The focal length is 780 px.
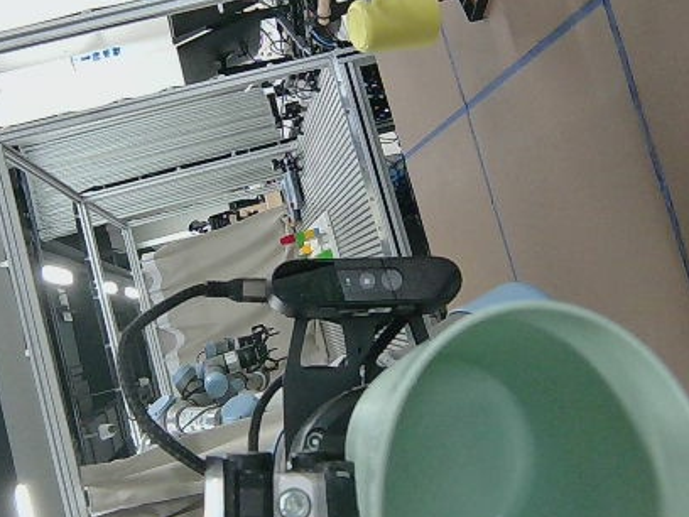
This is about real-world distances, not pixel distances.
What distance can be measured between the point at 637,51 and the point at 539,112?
0.683 ft

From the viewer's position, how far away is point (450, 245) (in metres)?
1.304

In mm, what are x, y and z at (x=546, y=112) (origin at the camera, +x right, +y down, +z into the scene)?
(208, -152, 817)

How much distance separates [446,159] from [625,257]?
478 millimetres

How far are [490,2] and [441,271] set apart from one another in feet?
1.890

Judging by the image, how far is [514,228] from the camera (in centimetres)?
100.2

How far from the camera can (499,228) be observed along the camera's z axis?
1.049 metres

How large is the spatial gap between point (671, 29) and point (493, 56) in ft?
1.113

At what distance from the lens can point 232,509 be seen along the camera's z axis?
30.1cm

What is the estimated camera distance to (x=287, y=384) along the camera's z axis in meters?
0.387

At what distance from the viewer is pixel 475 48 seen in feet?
3.141

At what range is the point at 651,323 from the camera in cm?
73.4

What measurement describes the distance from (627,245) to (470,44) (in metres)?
0.358

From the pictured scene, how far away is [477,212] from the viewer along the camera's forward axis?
3.680ft

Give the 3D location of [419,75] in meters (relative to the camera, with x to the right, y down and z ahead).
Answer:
(0.116, -0.283, 1.202)

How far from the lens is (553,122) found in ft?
2.660

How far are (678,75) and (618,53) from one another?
7.8 centimetres

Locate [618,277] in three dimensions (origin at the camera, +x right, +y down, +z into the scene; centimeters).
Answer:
(26.1, 1.8, 77.0)

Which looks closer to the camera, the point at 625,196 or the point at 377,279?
the point at 377,279
